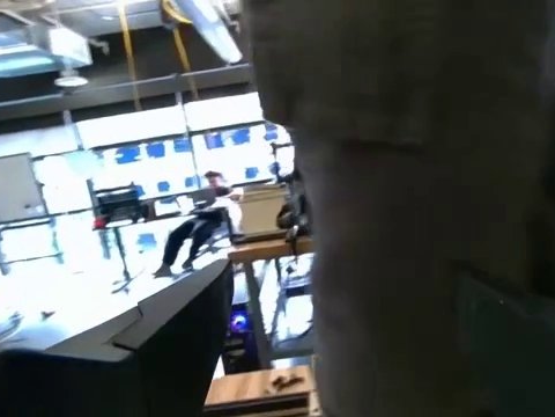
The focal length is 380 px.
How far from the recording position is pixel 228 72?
4.04 metres

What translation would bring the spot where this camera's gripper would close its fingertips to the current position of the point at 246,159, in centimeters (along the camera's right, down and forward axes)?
(-34.3, -55.0, 398.4)

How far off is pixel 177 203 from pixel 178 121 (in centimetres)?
89.2

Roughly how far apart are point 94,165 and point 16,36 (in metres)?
1.35

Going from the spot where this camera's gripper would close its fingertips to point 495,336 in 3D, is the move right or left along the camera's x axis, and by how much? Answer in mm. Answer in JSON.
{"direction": "right", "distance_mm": 30}

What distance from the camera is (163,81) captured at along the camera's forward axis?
410.2 cm

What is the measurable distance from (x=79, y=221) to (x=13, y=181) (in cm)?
73.8

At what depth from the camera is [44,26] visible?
3.67 metres

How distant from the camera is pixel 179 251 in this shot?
4.06 meters

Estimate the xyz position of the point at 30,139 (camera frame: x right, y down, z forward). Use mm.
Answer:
(-2690, -752, 4286)

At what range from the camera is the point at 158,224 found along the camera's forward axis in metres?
4.26

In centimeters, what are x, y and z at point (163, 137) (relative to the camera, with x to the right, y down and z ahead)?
(-123.1, -77.3, 418.1)

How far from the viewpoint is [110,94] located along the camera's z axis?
4161 millimetres

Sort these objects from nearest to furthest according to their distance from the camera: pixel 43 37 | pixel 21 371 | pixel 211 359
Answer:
pixel 21 371 → pixel 211 359 → pixel 43 37

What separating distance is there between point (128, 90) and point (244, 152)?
1.40 metres

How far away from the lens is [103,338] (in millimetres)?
65

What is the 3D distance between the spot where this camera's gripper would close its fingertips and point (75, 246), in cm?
494.6

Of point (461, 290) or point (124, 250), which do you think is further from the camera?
point (124, 250)

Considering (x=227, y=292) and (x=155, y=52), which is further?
(x=155, y=52)

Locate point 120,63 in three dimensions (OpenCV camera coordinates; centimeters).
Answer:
(-165.9, -154.4, 411.2)

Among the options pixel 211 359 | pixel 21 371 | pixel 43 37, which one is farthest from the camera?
pixel 43 37

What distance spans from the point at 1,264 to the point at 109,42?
278.4 cm

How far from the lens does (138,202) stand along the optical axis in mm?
4202

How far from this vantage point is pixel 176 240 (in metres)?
4.05

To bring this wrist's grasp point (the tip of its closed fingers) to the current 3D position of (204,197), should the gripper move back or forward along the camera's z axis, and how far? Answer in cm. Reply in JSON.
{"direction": "forward", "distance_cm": 389.7}

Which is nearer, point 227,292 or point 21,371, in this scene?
point 21,371
